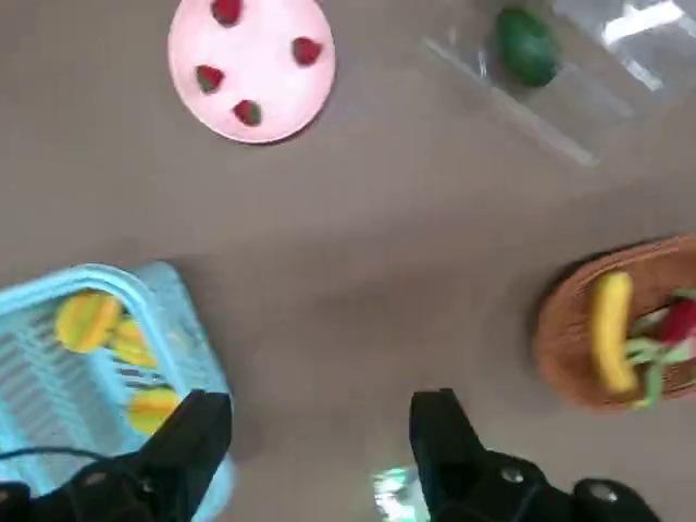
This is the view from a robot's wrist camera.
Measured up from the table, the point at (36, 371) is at 98 millimetres.
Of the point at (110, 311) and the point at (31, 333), the point at (31, 333) is higher.
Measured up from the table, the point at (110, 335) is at 55 millimetres.
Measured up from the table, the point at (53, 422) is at 112 millimetres.
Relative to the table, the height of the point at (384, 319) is 0 millimetres.
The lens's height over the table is 585 millimetres.
